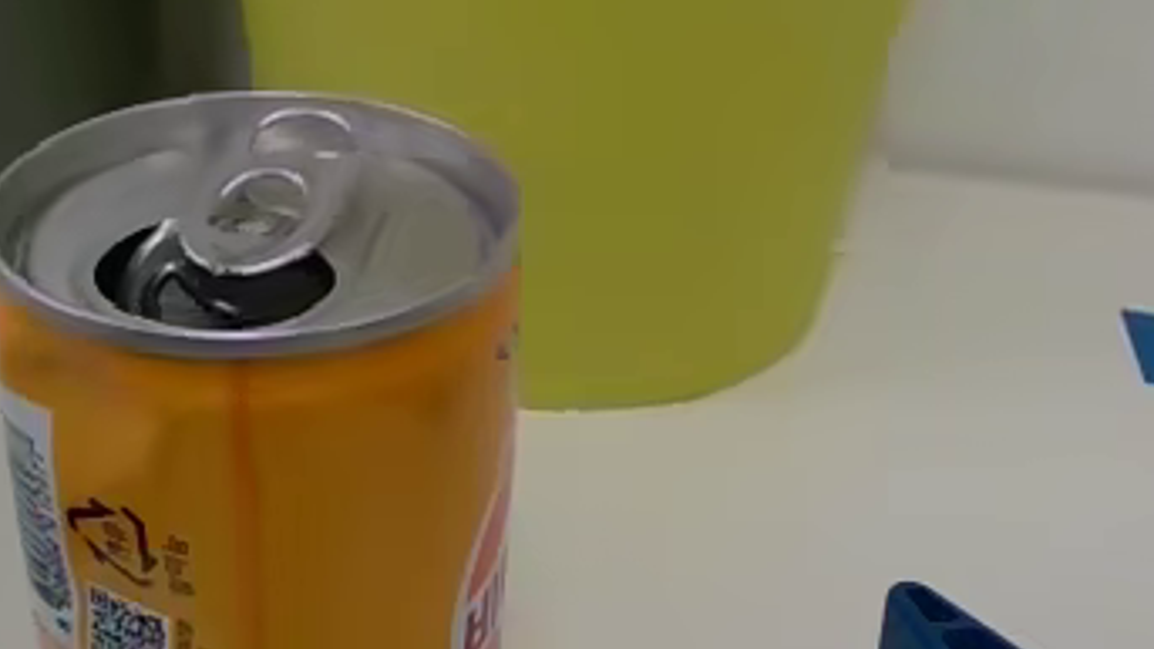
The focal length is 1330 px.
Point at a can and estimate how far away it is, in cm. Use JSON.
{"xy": [260, 435], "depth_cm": 11.0}
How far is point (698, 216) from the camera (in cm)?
30.2
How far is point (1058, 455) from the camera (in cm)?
31.4
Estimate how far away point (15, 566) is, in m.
0.28
